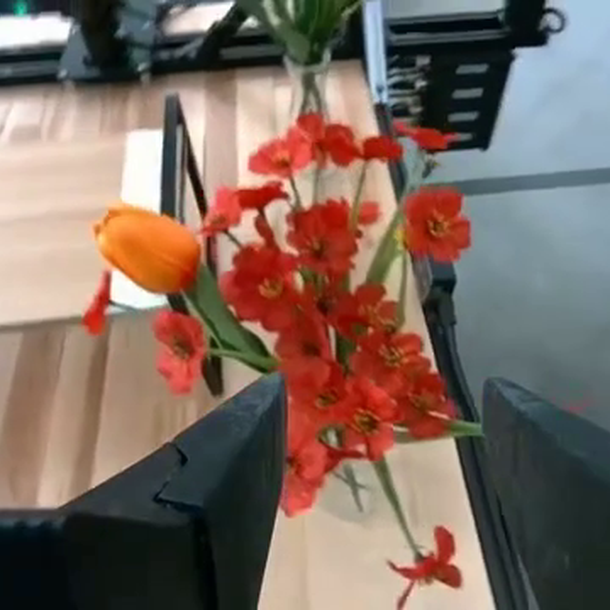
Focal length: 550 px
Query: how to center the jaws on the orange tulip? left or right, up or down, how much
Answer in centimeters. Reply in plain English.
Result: Depth aside, aligning with the orange tulip needs a move of 8.8cm to the left and 0.4cm up.
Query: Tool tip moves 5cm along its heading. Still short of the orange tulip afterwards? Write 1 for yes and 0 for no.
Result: 1
